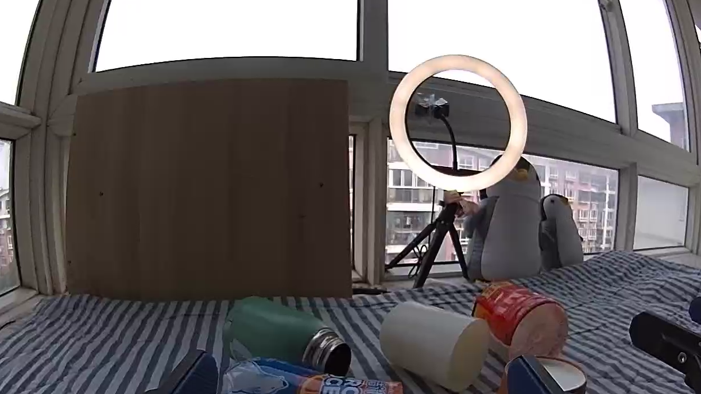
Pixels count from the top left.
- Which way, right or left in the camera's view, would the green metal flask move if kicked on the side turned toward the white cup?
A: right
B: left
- B
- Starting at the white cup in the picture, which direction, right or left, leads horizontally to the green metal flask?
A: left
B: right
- A
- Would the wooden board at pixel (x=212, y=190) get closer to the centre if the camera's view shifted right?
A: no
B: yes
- A
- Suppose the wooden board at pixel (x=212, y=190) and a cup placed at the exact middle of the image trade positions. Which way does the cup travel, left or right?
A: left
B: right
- A
